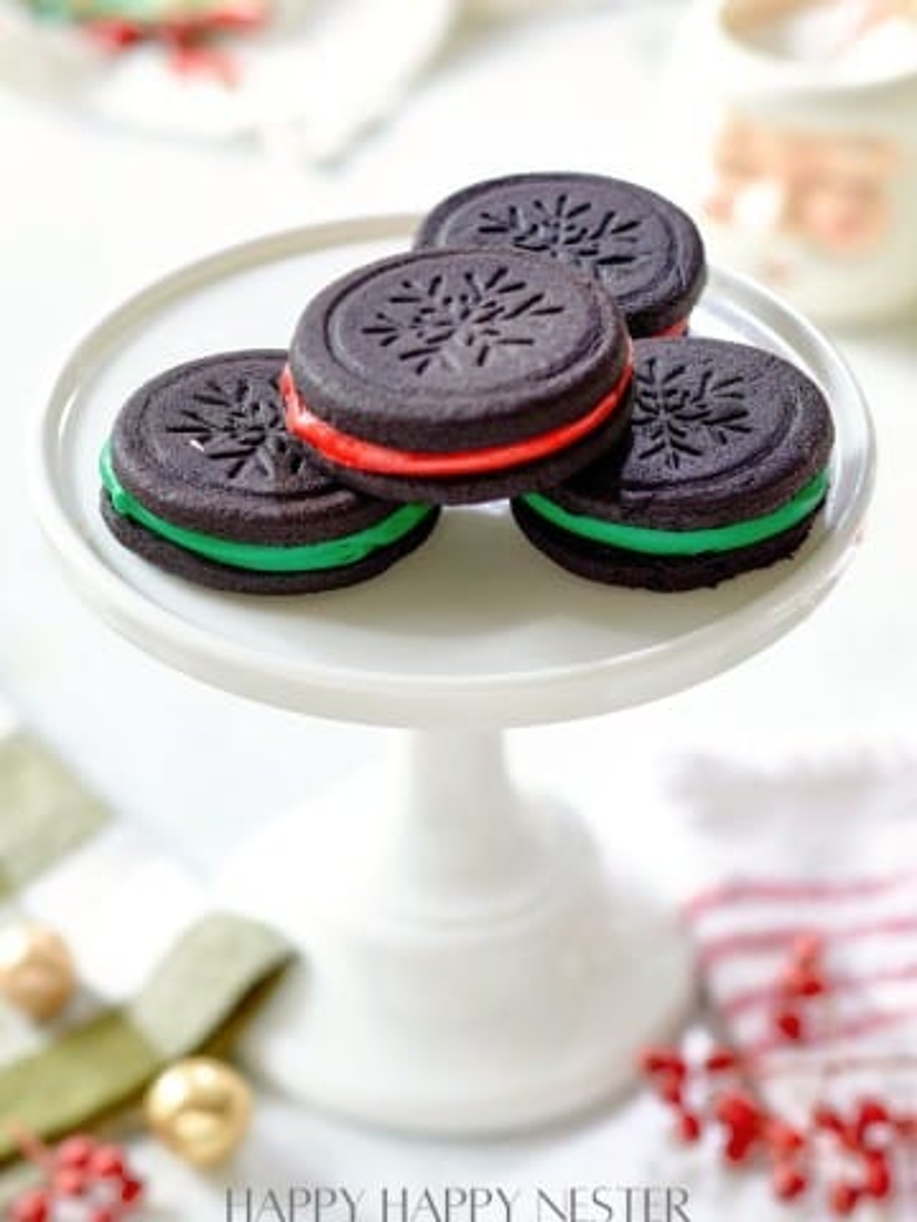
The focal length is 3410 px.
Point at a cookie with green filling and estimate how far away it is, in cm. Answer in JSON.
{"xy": [240, 487], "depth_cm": 63.1}
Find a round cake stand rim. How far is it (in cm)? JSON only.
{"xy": [436, 688], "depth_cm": 61.2}
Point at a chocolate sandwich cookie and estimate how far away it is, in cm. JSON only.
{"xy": [459, 375], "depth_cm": 61.9}
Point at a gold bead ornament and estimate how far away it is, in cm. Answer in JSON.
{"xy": [199, 1111], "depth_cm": 70.1}
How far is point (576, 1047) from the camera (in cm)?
72.1
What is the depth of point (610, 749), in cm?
80.2
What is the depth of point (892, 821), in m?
0.759
